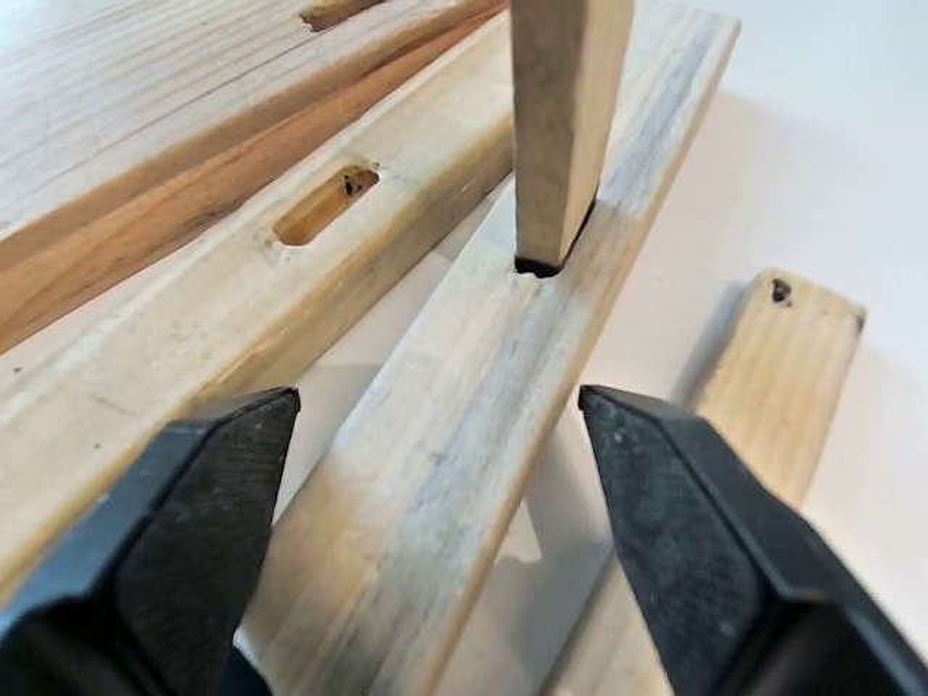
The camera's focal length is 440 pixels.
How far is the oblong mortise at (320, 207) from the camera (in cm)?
13.2
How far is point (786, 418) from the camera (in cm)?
10.9
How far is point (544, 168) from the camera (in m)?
0.086
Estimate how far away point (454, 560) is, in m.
0.080
